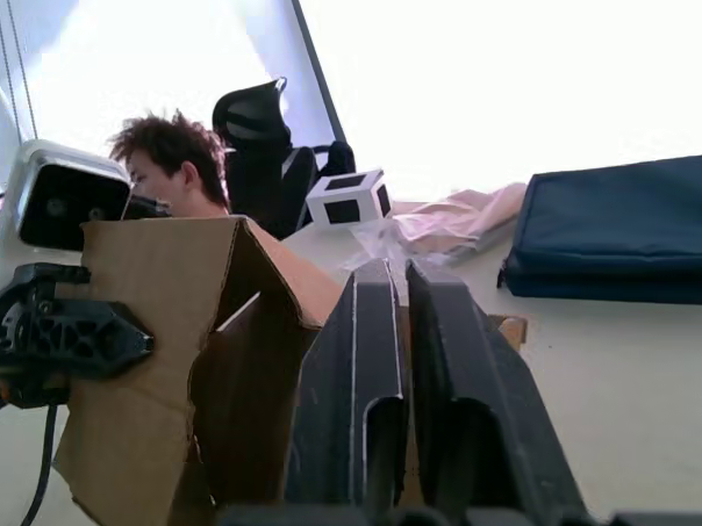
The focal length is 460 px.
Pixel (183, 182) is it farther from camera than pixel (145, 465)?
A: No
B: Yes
B
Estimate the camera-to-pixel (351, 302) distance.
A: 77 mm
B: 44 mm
A
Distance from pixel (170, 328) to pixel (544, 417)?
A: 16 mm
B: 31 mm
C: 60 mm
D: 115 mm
D
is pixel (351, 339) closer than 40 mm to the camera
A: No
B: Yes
A
